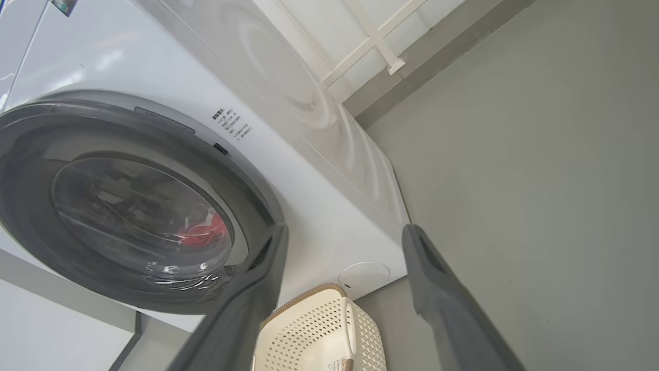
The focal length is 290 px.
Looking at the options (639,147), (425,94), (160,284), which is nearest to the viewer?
(639,147)

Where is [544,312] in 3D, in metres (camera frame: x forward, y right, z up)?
(0.395, 0.306, -0.181)

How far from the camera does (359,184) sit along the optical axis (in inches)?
20.36

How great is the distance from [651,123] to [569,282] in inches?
11.83

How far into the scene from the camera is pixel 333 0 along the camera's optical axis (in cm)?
96.6

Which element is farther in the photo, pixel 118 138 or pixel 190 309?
pixel 190 309

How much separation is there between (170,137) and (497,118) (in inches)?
27.35

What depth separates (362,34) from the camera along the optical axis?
1.035 metres

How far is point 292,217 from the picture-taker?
0.476m

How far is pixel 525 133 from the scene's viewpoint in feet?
1.960

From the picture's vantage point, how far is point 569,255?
412 millimetres

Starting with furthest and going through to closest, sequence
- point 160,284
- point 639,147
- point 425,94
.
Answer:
point 425,94 → point 160,284 → point 639,147

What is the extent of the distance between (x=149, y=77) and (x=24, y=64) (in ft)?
0.503

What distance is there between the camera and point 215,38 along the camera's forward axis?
0.389 meters

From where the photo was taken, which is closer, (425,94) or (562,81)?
(562,81)

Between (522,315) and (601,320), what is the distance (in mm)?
93

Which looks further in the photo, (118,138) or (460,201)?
(460,201)

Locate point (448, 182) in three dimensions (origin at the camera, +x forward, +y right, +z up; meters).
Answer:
(0.670, 0.281, 0.007)

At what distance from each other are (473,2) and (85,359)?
7.295ft

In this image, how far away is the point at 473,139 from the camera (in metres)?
0.699

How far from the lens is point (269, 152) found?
1.314 ft

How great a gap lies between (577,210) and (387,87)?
760mm

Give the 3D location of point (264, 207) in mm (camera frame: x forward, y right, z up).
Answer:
(408, -93, -32)
